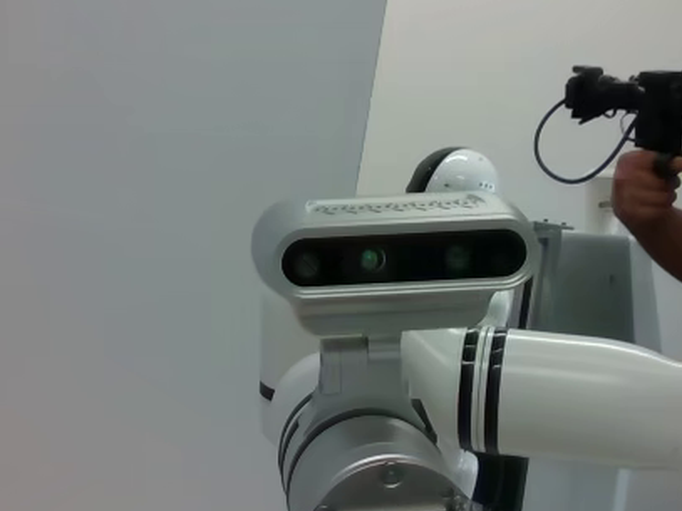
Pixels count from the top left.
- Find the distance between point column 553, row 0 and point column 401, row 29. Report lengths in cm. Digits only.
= 39.3
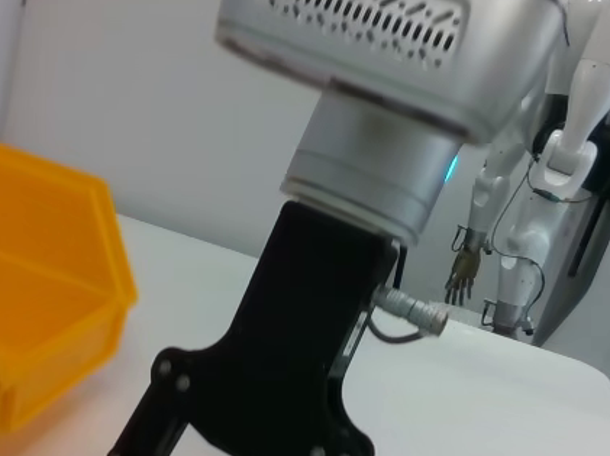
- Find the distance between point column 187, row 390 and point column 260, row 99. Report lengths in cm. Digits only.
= 55.3
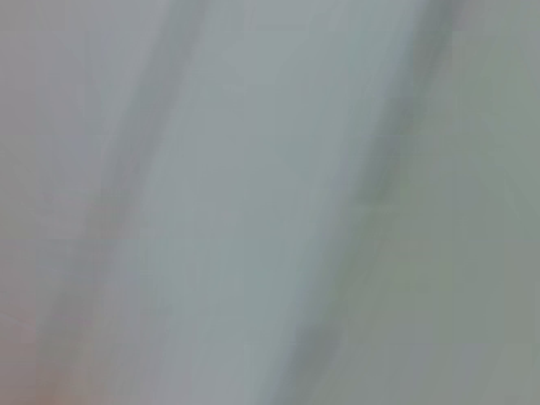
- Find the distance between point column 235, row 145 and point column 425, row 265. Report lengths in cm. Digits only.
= 32.6
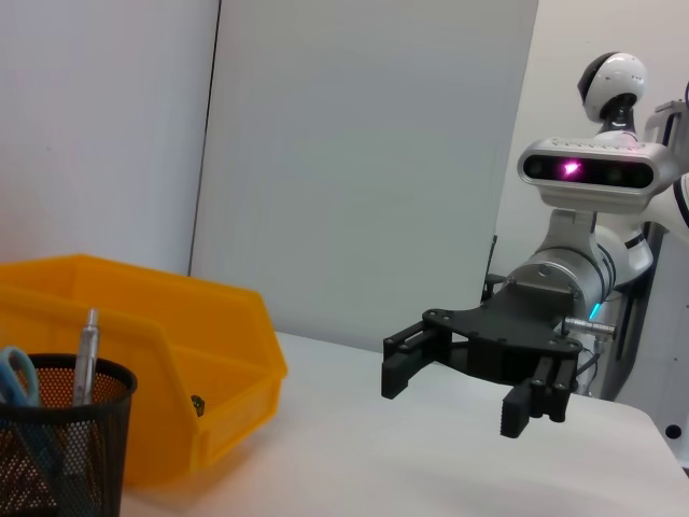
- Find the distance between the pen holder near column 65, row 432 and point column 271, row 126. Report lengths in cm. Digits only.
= 63.0
